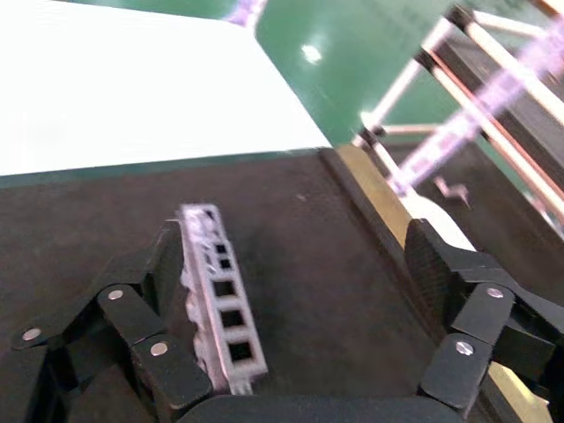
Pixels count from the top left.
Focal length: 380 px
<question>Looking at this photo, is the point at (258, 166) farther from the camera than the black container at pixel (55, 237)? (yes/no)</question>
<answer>Yes.</answer>
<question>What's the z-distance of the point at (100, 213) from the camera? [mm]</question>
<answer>275 mm.</answer>
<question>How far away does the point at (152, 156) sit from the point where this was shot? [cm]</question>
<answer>48.1 cm.</answer>
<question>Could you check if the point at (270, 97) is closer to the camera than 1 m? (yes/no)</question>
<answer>Yes.</answer>
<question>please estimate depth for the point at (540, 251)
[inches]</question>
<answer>51.2 in.</answer>
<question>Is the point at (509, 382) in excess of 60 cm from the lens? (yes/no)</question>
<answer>No.</answer>
